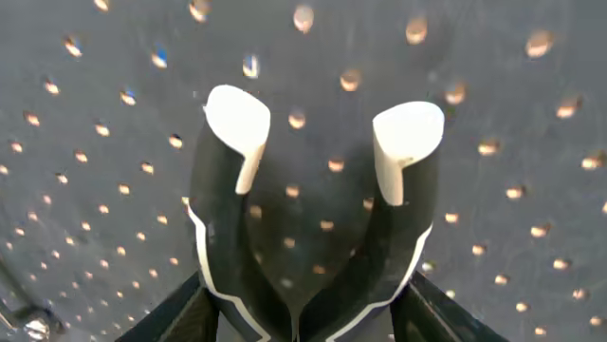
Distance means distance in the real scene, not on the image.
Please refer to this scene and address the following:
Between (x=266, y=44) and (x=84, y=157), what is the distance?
0.273ft

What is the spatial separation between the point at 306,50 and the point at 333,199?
1.86 inches

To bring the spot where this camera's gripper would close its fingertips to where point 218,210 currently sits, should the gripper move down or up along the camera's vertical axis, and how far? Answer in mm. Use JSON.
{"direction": "up", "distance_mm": 27}

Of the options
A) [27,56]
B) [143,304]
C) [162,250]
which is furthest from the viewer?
[143,304]

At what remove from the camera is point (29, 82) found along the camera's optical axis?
0.097 meters

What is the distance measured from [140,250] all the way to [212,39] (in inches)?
4.18

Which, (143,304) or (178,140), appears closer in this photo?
(178,140)

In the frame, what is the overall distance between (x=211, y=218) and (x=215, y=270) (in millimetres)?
15

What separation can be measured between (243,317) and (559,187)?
91 mm

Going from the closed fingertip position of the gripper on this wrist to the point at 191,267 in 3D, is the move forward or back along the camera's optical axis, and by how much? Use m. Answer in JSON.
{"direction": "forward", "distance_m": 0.043}

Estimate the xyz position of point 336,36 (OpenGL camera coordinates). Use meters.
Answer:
(0.009, 0.031, -0.071)

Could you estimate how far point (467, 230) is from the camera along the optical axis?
0.316 ft

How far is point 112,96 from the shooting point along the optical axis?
0.094m

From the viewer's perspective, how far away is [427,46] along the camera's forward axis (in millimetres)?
68

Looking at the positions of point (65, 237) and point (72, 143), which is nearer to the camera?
point (72, 143)

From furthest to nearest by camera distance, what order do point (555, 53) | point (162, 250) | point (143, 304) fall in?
point (143, 304), point (162, 250), point (555, 53)

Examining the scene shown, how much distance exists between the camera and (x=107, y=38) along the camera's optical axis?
3.27 inches

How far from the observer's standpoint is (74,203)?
0.129 meters

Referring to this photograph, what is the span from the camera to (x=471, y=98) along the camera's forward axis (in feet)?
0.238

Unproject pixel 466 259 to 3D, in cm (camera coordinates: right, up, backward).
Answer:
(5.8, -3.0, -10.4)

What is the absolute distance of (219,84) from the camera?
84 millimetres

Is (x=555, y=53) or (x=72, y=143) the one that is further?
(x=72, y=143)

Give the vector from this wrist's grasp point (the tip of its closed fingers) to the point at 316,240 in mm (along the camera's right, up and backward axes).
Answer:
(7, 11, -16)

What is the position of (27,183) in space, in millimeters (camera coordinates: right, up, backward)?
(-112, -5, -127)

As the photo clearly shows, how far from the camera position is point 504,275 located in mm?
105

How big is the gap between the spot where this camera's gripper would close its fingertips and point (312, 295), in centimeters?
4.1

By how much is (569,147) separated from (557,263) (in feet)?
0.147
